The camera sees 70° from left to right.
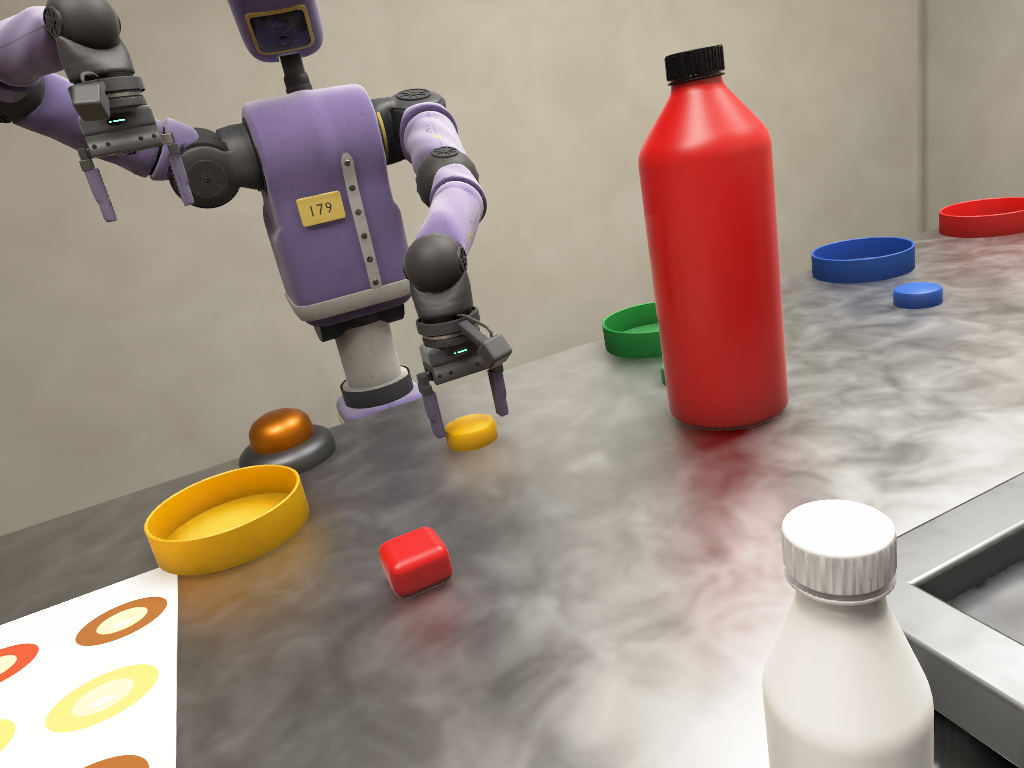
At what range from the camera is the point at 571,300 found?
3410mm

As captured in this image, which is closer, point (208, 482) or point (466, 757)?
point (466, 757)

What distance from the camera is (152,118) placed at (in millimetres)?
748

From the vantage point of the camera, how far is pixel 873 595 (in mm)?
212

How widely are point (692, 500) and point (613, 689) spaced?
0.223 m

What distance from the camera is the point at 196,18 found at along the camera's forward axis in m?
2.539

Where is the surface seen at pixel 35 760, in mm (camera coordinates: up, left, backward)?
(-248, 314, -478)

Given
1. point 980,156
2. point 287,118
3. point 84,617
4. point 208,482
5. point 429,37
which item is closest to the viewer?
point 84,617

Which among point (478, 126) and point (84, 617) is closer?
point (84, 617)

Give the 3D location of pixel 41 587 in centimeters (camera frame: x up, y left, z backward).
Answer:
(-19.8, 45.7, -70.3)

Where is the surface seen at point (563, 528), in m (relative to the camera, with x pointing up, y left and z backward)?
(-0.124, -0.044, -0.623)

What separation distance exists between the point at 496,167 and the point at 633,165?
0.690 metres

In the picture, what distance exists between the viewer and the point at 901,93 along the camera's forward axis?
3920 mm

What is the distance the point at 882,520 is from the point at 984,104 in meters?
4.425

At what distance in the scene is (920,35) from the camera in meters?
3.876

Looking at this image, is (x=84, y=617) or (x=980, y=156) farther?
(x=980, y=156)

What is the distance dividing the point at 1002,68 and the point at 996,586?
13.597 feet

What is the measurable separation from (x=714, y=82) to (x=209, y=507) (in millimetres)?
666

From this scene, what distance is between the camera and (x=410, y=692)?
47.3 centimetres

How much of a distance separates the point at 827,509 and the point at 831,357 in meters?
0.696

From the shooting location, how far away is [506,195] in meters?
3.155

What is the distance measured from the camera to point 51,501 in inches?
107.19

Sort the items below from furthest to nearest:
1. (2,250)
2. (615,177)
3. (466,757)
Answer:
(615,177), (2,250), (466,757)
